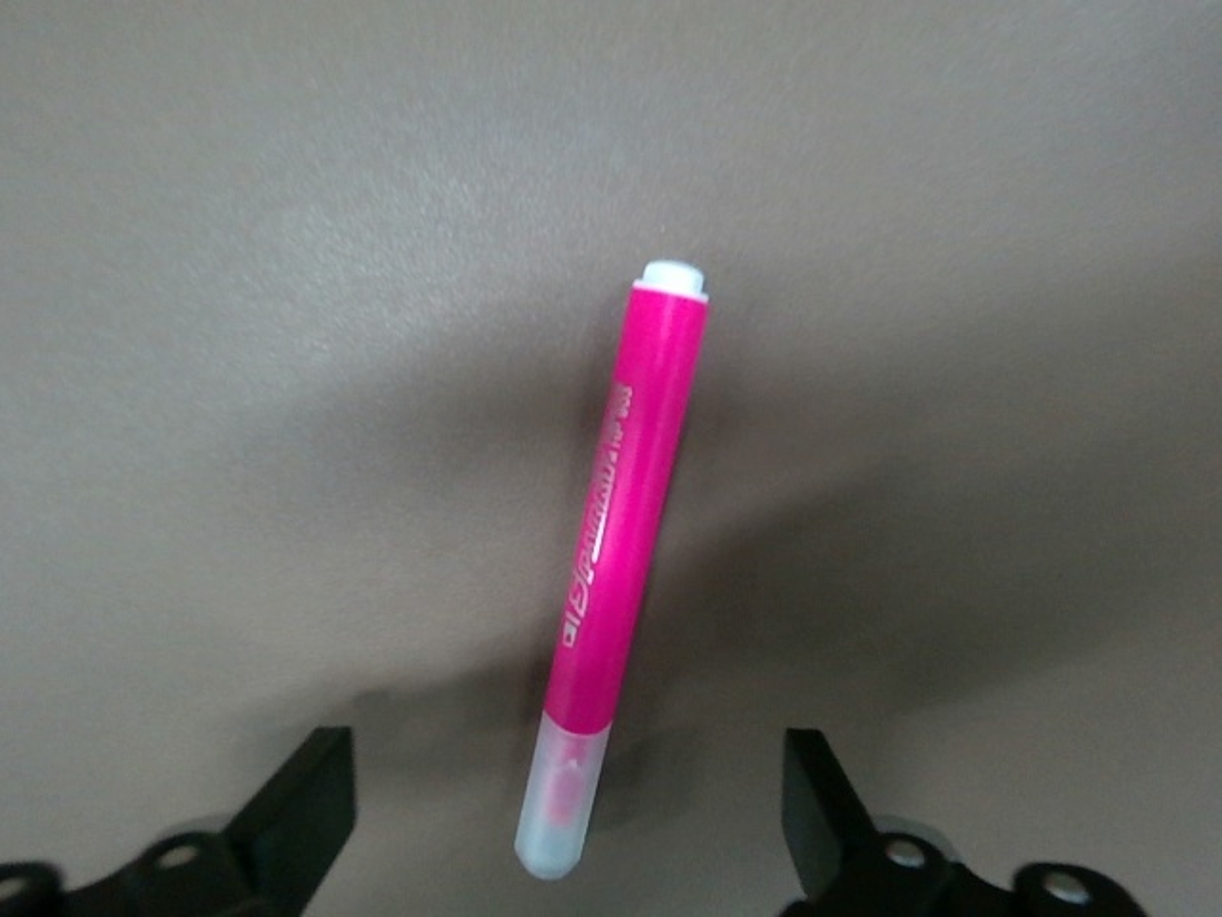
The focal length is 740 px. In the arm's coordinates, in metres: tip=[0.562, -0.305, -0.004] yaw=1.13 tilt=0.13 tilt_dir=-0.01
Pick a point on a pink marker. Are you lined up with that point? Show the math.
Pink marker: at (608, 575)
Spot straight below the gripper: (570, 746)
Offset right in the image ~ 0.009 m
Offset up in the image ~ 0.044 m
Image right, in the arm's axes = (cos(yaw), sin(yaw)) = (cos(1.13), sin(1.13)) = (0.427, 0.904)
Image up, in the arm's axes = (-sin(yaw), cos(yaw)) = (-0.904, 0.427)
Move = offset right * image right + offset up * image up = 0.009 * (0.427, 0.904) + 0.044 * (-0.904, 0.427) = (-0.036, 0.027) m
Goal = tip + move = (0.562, -0.305) + (-0.036, 0.027) = (0.526, -0.278) m
Distance to move = sqrt((-0.036)**2 + 0.027**2) = 0.045 m
Lined up (within 0.02 m)? 0.045 >= 0.02, so no
